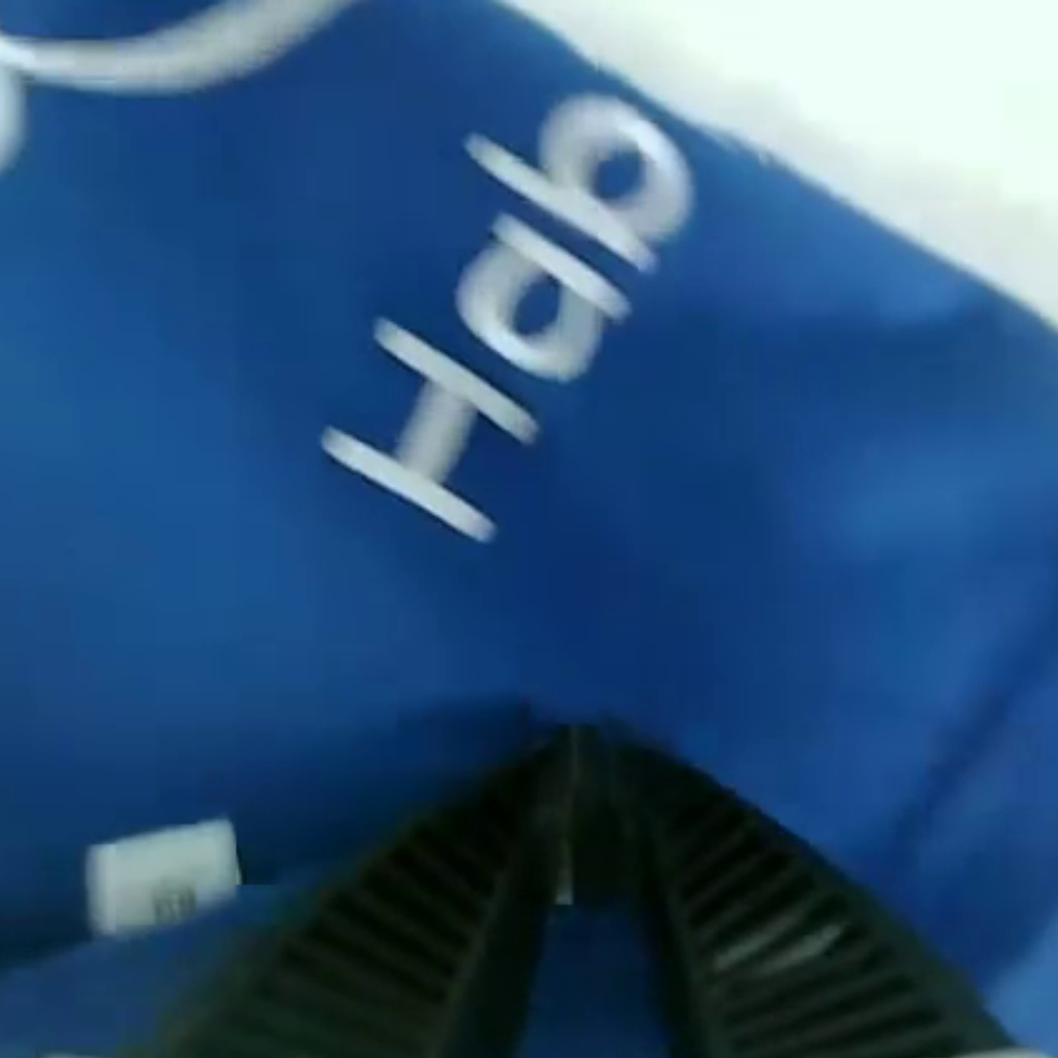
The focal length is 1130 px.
Taking its longest dimension, the small white tag measures about 0.02 m.
From the image, the width of the small white tag is estimated at 0.01 m.
